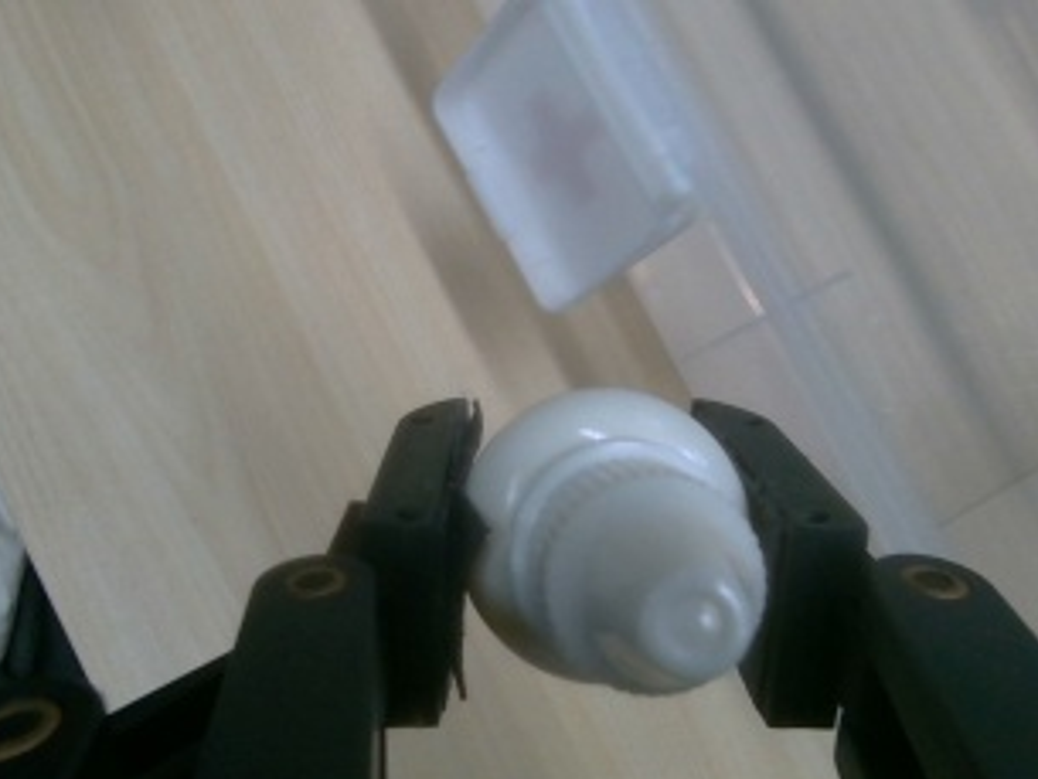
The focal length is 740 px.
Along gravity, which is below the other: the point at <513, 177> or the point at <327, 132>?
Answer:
point at <327, 132>
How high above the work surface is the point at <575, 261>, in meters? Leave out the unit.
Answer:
0.062
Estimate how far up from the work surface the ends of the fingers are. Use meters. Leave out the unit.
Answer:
0.134
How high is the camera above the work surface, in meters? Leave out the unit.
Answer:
0.246
